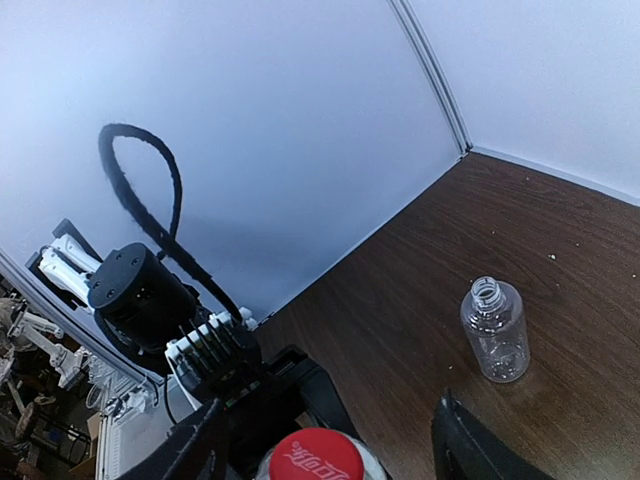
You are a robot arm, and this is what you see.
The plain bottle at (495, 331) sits 11.8in from the camera.
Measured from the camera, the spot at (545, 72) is 17.7in away.
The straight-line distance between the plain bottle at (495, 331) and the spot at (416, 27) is 26.0in.
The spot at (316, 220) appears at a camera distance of 29.1in.
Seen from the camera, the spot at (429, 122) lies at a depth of 30.3in.
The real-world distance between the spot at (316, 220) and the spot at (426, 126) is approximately 13.9in.
